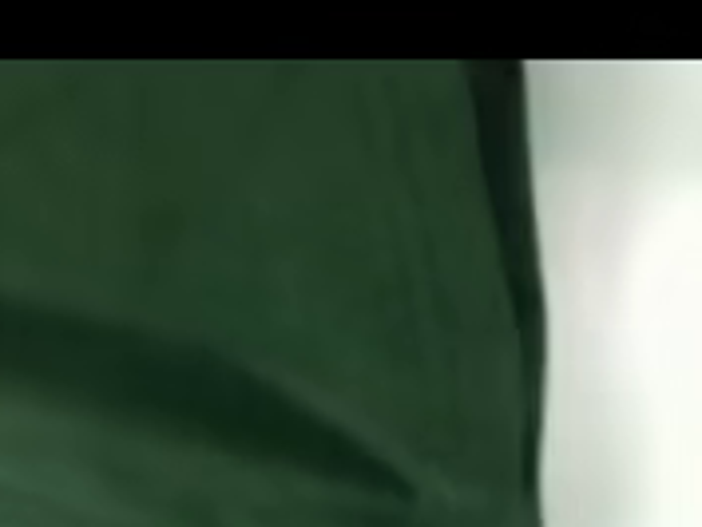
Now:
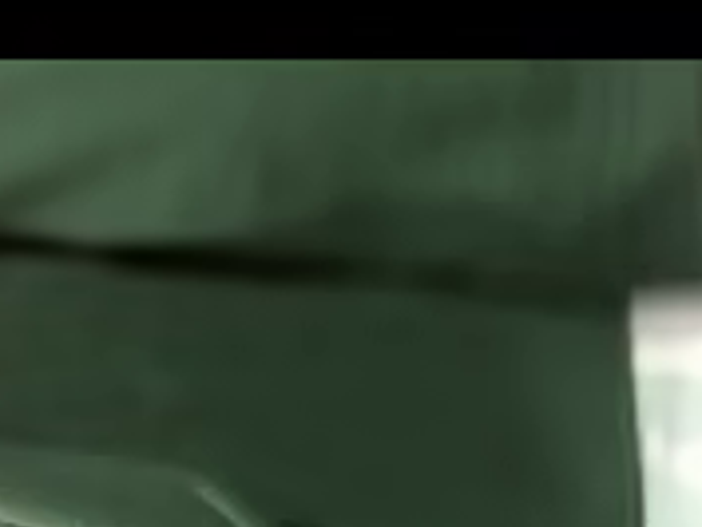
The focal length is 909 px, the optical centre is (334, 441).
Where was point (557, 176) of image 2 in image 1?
[394, 480]
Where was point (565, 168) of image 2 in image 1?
[401, 476]
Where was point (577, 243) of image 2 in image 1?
out of view
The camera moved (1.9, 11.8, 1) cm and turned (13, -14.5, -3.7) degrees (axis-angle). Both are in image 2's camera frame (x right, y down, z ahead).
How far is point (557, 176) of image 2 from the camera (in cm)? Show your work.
Same point in image 1: (394, 480)
Lens distortion: small
With the camera's turn undone = (394, 480) rotated by (-13, 14.5, 3.7) degrees = (632, 713)
Disparity in y = 713 - 176 = 537 px
Pixels from centre = 713 - 441 = 272 px
Depth = (focal length × move down - pixels from centre × move ahead) / disparity = (909 × 11.8 - 272 × 1) / 537 = (10726.2 - 272) / 537 = 10454.2 / 537 = 19.5 cm
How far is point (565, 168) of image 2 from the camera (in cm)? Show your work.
Same point in image 1: (401, 476)
Lens distortion: small
With the camera's turn undone = (401, 476) rotated by (-13, 14.5, 3.7) degrees = (640, 710)
Disparity in y = 710 - 168 = 542 px
Pixels from centre = 710 - 441 = 269 px
Depth = (focal length × move down - pixels from centre × move ahead) / disparity = (909 × 11.8 - 269 × 1) / 542 = (10726.2 - 269) / 542 = 10457.2 / 542 = 19.3 cm
